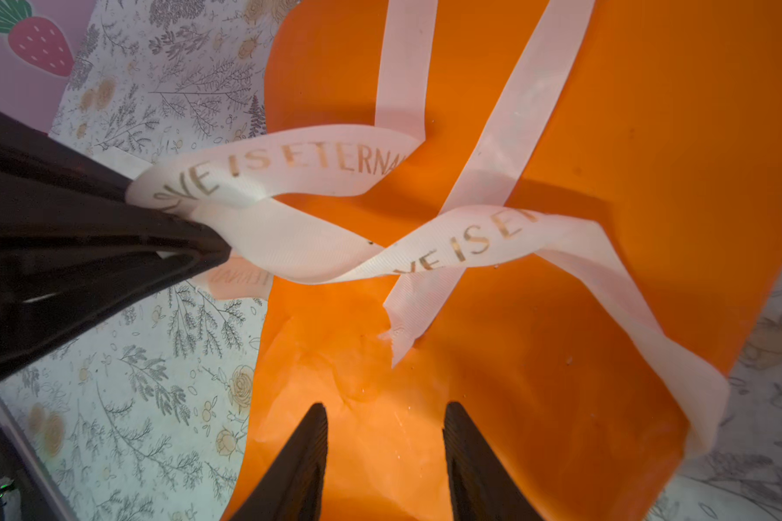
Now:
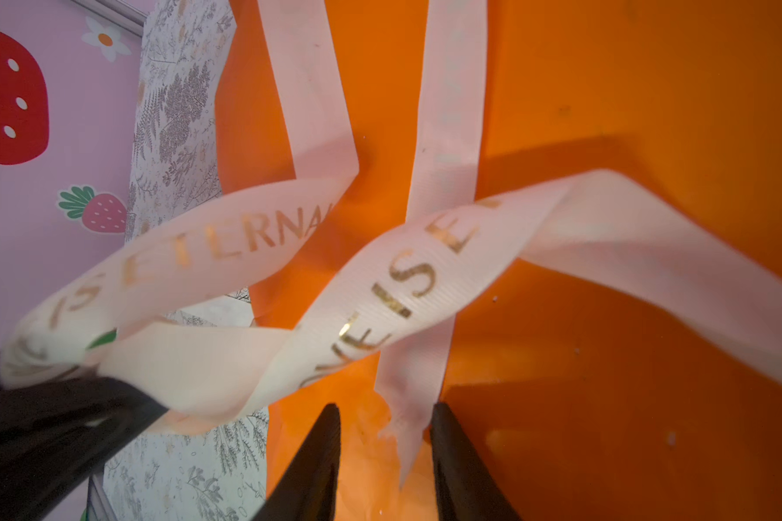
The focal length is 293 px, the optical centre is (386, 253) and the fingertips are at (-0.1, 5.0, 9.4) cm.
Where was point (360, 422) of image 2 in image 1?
[361, 327]
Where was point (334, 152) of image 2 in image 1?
[406, 119]
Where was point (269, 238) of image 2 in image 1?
[369, 166]
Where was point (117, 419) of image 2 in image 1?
[188, 258]
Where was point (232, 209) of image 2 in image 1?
[351, 135]
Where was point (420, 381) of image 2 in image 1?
[422, 307]
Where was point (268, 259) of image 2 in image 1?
[363, 181]
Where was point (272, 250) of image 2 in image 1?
[367, 176]
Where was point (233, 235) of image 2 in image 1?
[352, 155]
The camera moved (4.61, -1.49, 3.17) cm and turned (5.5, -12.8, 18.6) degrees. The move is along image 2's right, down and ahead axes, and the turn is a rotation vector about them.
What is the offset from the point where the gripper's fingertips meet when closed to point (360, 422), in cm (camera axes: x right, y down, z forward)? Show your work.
In image 1: (361, 327)
Lens distortion: small
Without the rotation = (361, 327) rotated by (-5.5, 12.8, -18.6) degrees = (457, 352)
Disparity in x = 457 - 360 = 97 px
Pixels from centre = 457 - 386 = 71 px
Depth = (focal length × move right - pixels from centre × move ahead) / disparity = (293 × 4.61 - 71 × 3.17) / 97 = (1350.73 - 225.07) / 97 = 1125.66 / 97 = 11.6 cm
Right of the camera ≈ -1.0 cm
Down from the camera ≈ 6.3 cm
From the fingertips = (right, down, depth) - fingertips = (-1.0, 6.3, 11.6) - (-0.1, 5.0, 9.4) = (-0.9, 1.3, 2.2) cm
Between the fingers? no
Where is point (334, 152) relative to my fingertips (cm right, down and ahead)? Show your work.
In image 1: (406, 119)
Lens distortion: small
Without the rotation = (406, 119) rotated by (-5.5, 12.8, -18.6) degrees = (431, 139)
Disparity in x = 431 - 334 = 97 px
Pixels from centre = 431 - 386 = 45 px
Depth = (focal length × move right - pixels from centre × move ahead) / disparity = (293 × 4.61 - 45 × 3.17) / 97 = (1350.73 - 142.65) / 97 = 1208.08 / 97 = 12.5 cm
Right of the camera ≈ -2.2 cm
Down from the camera ≈ -4.0 cm
From the fingertips = (right, down, depth) - fingertips = (-2.2, -4.0, 12.5) - (-0.1, 5.0, 9.4) = (-2.1, -9.0, 3.1) cm
Between the fingers? no
